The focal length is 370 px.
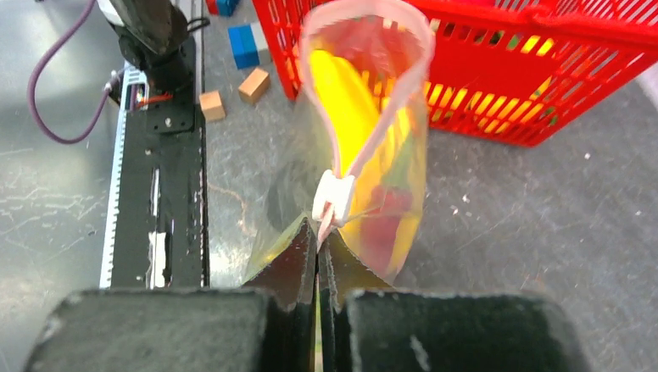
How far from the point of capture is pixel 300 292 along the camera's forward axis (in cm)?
7.7

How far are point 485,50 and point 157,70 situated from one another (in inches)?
16.90

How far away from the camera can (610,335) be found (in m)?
0.43

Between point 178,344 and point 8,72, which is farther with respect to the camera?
point 8,72

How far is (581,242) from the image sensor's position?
48.2 cm

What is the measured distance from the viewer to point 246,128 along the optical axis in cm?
55.0

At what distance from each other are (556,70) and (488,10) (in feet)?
0.37

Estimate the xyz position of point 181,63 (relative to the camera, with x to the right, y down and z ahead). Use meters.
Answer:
(-0.221, -0.182, 0.538)

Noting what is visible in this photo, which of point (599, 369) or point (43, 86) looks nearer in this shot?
point (599, 369)

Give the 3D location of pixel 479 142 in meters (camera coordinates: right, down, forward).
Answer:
(0.223, -0.064, 0.545)

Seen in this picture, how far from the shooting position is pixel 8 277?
17.57 inches

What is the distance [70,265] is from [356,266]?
49.9 cm

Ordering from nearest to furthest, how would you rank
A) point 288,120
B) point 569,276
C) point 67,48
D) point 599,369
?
point 599,369 < point 569,276 < point 288,120 < point 67,48

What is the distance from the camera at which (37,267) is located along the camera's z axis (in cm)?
45.3

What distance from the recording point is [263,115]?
560mm

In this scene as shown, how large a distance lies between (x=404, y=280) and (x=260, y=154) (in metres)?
0.26

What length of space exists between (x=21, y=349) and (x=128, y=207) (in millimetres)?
193

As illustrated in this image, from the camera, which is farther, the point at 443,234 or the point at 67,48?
the point at 67,48

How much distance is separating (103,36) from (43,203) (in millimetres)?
318

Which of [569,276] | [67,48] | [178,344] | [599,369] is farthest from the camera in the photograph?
[67,48]

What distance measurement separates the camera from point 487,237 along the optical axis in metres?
0.48

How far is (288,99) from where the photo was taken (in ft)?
1.83

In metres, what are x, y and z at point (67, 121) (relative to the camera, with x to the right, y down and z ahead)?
(-0.401, -0.099, 0.549)
